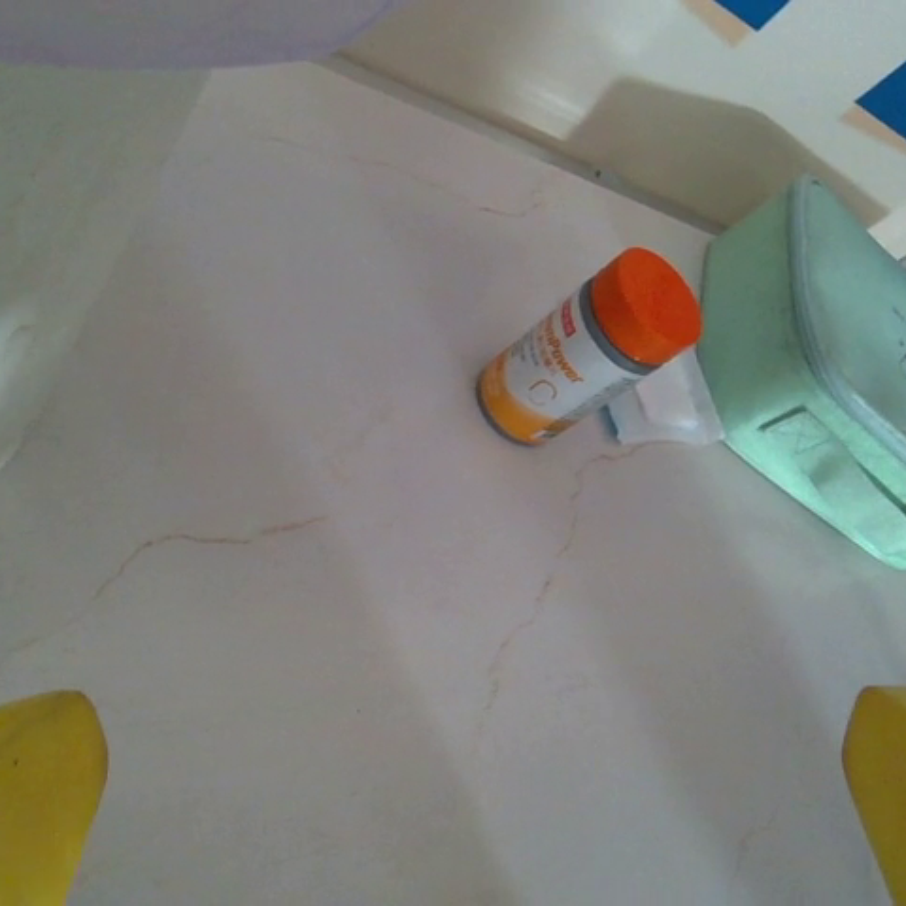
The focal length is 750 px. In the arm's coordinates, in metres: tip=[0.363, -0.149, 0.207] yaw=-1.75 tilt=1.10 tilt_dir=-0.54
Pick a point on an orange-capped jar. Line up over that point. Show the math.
Orange-capped jar: at (633, 316)
Where the gripper would land: (123, 824)
Gap right in the image ~ 0.136 m
Gap up in the image ~ 0.189 m
Image right, in the arm's axes = (cos(yaw), sin(yaw)) = (cos(-1.75), sin(-1.75)) = (-0.178, -0.984)
Image up, in the arm's axes = (-sin(yaw), cos(yaw)) = (0.984, -0.178)
Move = gap right * image right + gap up * image up = 0.136 * (-0.178, -0.984) + 0.189 * (0.984, -0.178) = (0.162, -0.167) m
Target = tip + move = (0.363, -0.149) + (0.162, -0.167) = (0.525, -0.316) m
Length of the move = sqrt(0.162**2 + (-0.167)**2) = 0.233 m
Lined up before the move (within 0.02 m)? 0.233 >= 0.02, so no
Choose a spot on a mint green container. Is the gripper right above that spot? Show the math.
Mint green container: at (855, 391)
Where the gripper would land: (123, 824)
Gap right in the image ~ 0.342 m
Gap up in the image ~ 0.239 m
Image right, in the arm's axes = (cos(yaw), sin(yaw)) = (cos(-1.75), sin(-1.75)) = (-0.178, -0.984)
Image up, in the arm's axes = (-sin(yaw), cos(yaw)) = (0.984, -0.178)
Move = gap right * image right + gap up * image up = 0.342 * (-0.178, -0.984) + 0.239 * (0.984, -0.178) = (0.174, -0.379) m
Target = tip + move = (0.363, -0.149) + (0.174, -0.379) = (0.537, -0.528) m
Length of the move = sqrt(0.174**2 + (-0.379)**2) = 0.417 m
Lined up (within 0.02 m)? 0.417 >= 0.02, so no
